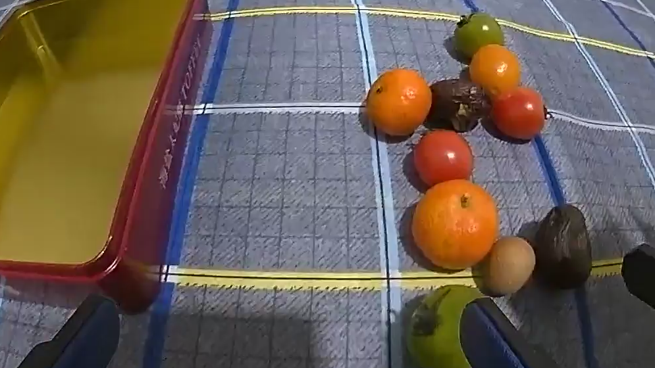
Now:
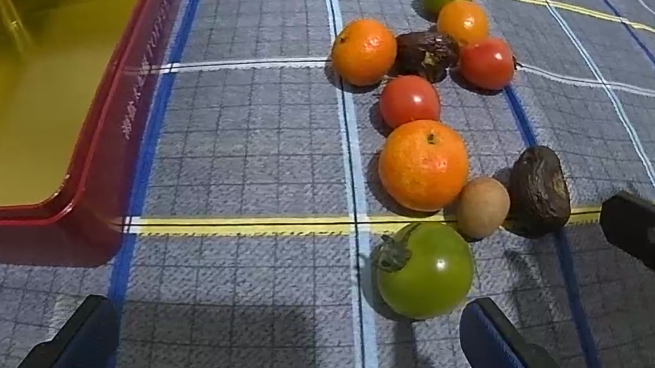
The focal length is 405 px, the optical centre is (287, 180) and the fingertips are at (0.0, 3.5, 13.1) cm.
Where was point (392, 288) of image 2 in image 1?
[422, 348]
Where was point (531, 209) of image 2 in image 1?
[555, 267]
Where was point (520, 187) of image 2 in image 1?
[546, 247]
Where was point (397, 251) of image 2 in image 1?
[429, 317]
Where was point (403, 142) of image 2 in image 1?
[437, 206]
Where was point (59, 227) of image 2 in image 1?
[101, 284]
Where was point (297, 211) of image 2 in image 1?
[333, 266]
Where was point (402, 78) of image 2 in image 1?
[437, 132]
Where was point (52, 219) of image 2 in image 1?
[96, 278]
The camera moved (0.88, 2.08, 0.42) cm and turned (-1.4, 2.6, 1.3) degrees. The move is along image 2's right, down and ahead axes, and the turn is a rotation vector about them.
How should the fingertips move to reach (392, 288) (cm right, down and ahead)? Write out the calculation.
Match in image 1: (422, 348)
Lens distortion: too large to triangulate
Depth by eye ≈ 13.5 cm
Right of the camera ≈ 3.7 cm
Down from the camera ≈ 3.8 cm
Offset = (right, down, depth) - fingertips = (3.7, 3.8, 13.5) - (0.0, 3.5, 13.1) = (3.7, 0.3, 0.4) cm
Is that point where the fingertips would close? maybe
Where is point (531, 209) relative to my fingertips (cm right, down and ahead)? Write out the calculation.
Match in image 1: (555, 267)
Lens distortion: too large to triangulate
Depth by eye ≈ 15.3 cm
Right of the camera ≈ 10.6 cm
Down from the camera ≈ 1.3 cm
Offset = (right, down, depth) - fingertips = (10.6, 1.3, 15.3) - (0.0, 3.5, 13.1) = (10.6, -2.2, 2.2) cm
Is that point where the fingertips would close? no
